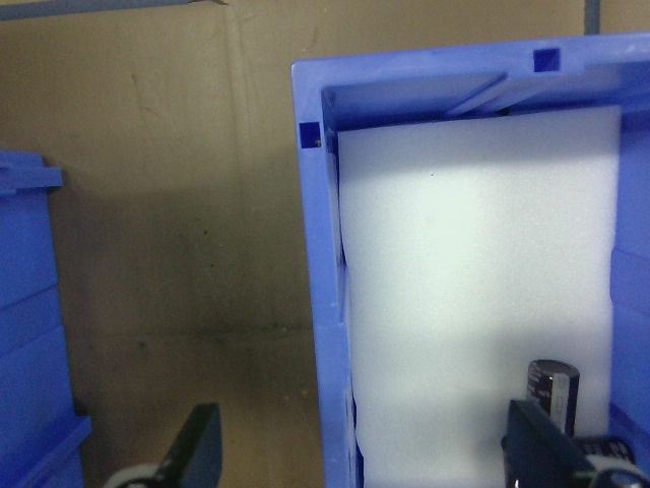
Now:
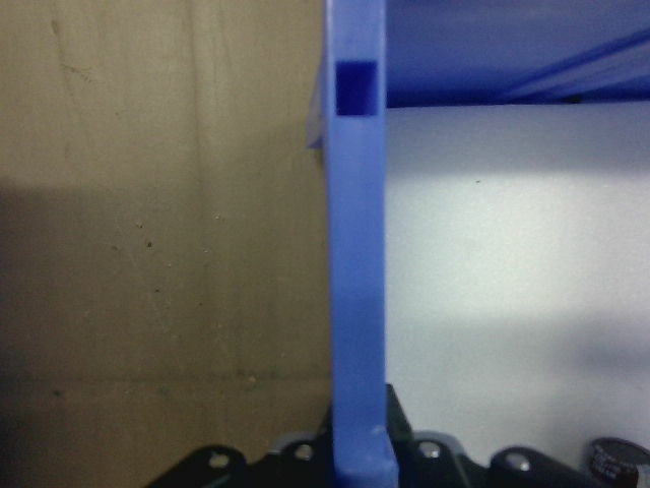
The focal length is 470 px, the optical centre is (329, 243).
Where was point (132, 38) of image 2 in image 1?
[188, 85]
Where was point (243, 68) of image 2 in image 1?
[267, 102]
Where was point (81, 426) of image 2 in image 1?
[160, 368]
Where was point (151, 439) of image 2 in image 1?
[211, 376]
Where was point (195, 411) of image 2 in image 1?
[242, 353]
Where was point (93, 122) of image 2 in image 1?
[163, 146]
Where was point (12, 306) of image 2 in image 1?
[108, 281]
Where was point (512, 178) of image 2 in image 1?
[461, 170]
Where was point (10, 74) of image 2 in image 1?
[103, 115]
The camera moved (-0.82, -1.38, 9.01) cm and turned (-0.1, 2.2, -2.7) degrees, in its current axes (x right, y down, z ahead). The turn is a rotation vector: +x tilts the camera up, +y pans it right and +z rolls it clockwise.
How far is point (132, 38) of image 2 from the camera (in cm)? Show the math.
In image 1: (188, 85)
Lens distortion: small
Corrected for the turn = (188, 85) rotated by (0.1, -2.2, 2.7) degrees = (176, 75)
Disparity in x = 176 − 132 = 44 px
Pixels from centre = 176 − 329 = -153 px
Depth = (focal length × move right − pixels from centre × move ahead) ÷ disparity = (470 × (-0.82) − (-153) × 9.01) ÷ 44 = (-385.4 − (-1378.53)) ÷ 44 = 993.13 ÷ 44 = 22.6 cm
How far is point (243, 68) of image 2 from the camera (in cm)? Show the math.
In image 1: (267, 102)
Lens distortion: small
Corrected for the turn = (267, 102) rotated by (0.1, -2.2, 2.7) degrees = (255, 97)
Disparity in y = 97 − 68 = 29 px
Pixels from centre = 97 − 243 = -146 px
Depth = (focal length × move down − pixels from centre × move ahead) ÷ disparity = (470 × (-1.38) − (-146) × 9.01) ÷ 29 = (-648.6 − (-1315.46)) ÷ 29 = 666.86 ÷ 29 = 23.0 cm
